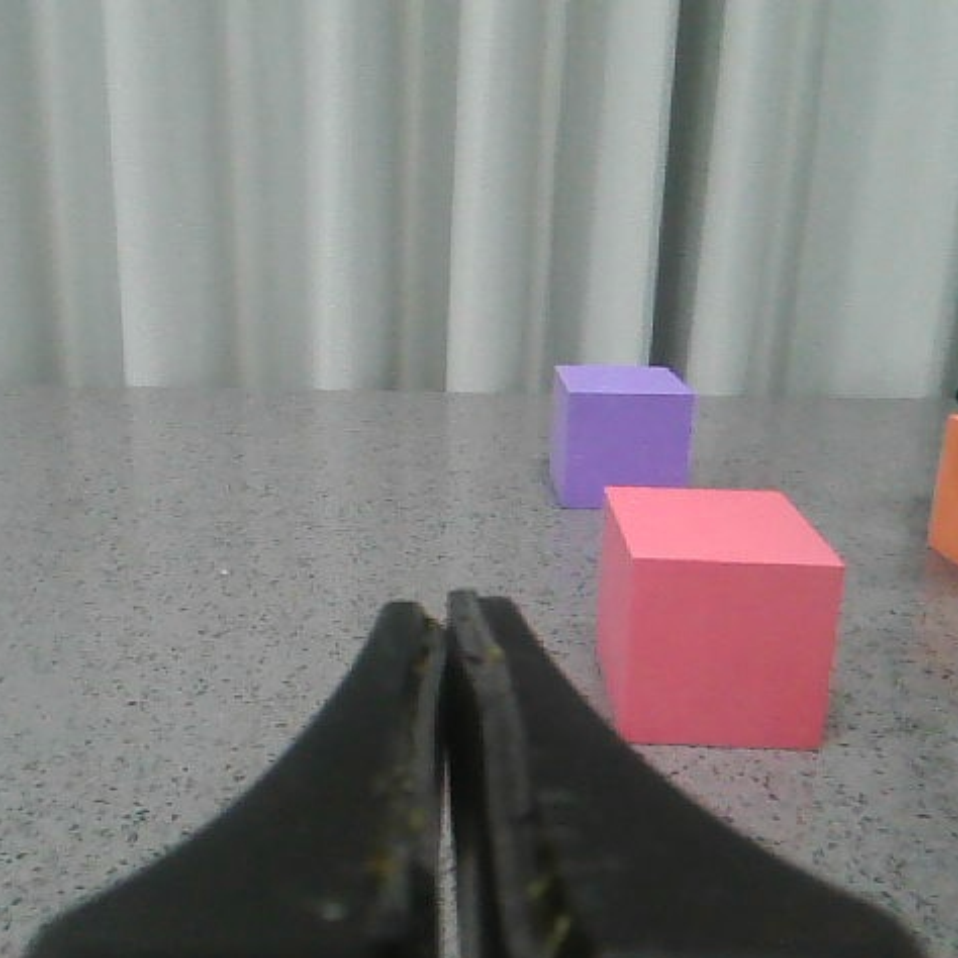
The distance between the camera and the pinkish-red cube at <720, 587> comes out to 281 mm.
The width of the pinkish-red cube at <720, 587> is 73 mm.
